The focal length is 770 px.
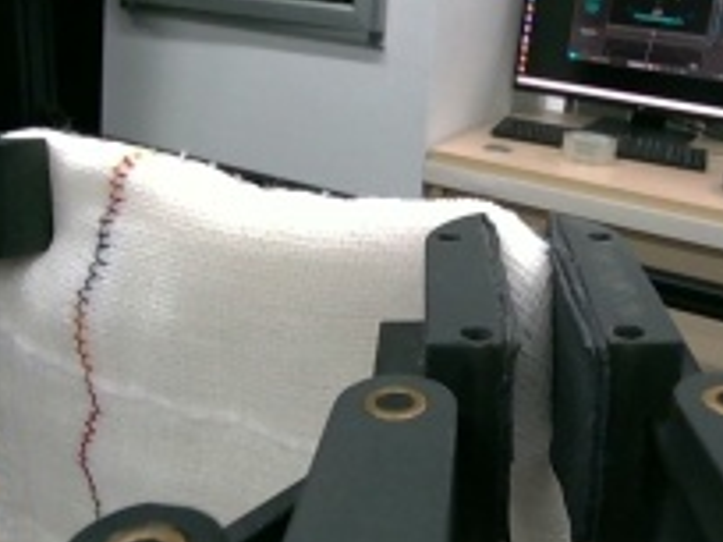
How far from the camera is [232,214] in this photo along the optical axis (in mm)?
146

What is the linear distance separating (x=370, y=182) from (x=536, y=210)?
34.1 cm

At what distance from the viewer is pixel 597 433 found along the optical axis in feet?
0.258

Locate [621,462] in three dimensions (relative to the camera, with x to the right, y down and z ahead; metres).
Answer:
(0.027, 0.020, 0.079)

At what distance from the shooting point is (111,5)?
1.708 m

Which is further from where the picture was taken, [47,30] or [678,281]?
[47,30]

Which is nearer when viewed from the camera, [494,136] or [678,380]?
[678,380]

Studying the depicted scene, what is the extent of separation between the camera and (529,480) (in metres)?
0.095

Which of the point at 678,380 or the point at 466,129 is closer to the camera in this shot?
the point at 678,380

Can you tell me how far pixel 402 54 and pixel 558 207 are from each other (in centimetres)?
40.0

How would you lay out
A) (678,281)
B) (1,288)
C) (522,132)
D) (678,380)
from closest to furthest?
(678,380), (1,288), (678,281), (522,132)

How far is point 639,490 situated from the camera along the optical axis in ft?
0.262

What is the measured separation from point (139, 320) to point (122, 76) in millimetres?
1733

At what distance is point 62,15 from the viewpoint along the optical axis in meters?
1.506

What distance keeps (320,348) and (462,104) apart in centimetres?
146.3

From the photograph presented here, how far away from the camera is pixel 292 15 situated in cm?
147.1

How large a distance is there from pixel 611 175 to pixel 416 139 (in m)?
0.366

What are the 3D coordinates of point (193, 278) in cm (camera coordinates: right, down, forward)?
(-3.1, 0.1, 14.9)

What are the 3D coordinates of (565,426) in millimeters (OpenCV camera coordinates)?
(24, 18, 88)

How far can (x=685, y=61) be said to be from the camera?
5.025 feet

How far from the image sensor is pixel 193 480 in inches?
6.13

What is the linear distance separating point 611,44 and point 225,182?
1.631 meters

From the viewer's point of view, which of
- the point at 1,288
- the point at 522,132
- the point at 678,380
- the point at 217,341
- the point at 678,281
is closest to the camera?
the point at 678,380
